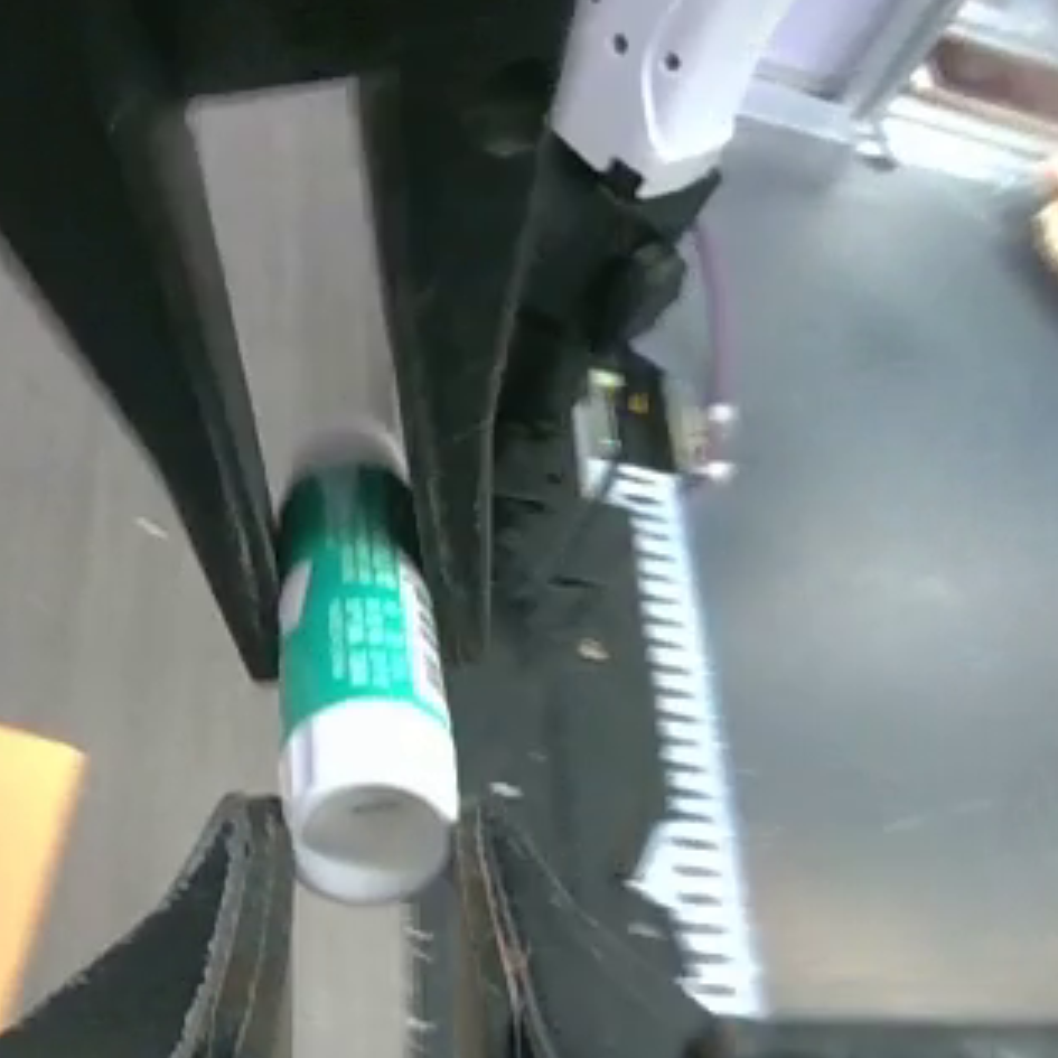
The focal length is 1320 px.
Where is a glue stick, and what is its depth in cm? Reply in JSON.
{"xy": [367, 720], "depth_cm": 14.0}
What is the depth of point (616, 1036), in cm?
8.1
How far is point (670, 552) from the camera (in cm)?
56.2
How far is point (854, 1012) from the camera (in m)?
0.474
